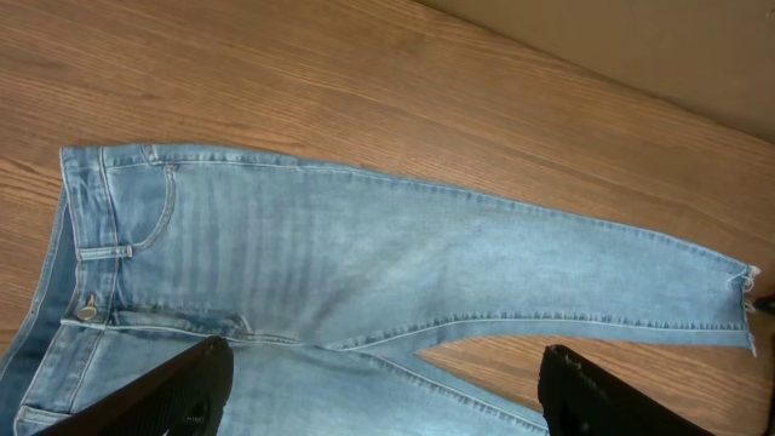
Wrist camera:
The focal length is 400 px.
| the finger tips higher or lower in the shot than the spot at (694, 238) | lower |
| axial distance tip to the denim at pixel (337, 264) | 33.3 cm |
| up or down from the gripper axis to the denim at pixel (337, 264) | down |
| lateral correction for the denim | left |
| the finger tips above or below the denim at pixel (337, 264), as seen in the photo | below |
